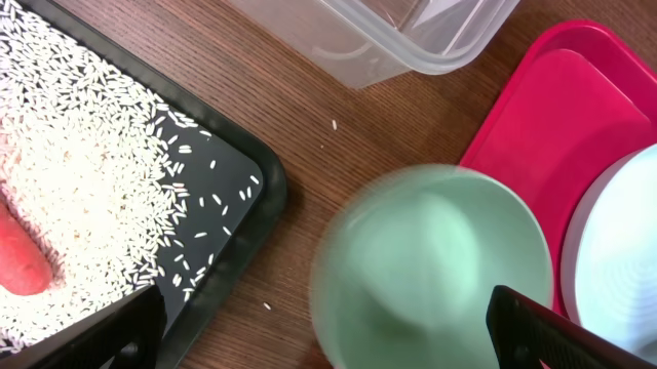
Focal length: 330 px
How far is the black tray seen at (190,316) laterally from where the fingertips are?
Left: 0.081m.

find the forward offset of the black tray from the fingertips along the tool axis
Approximately 0.070m.

Going by the picture from the wrist, should the gripper shift up or shift down to point at the black tray?
Down.

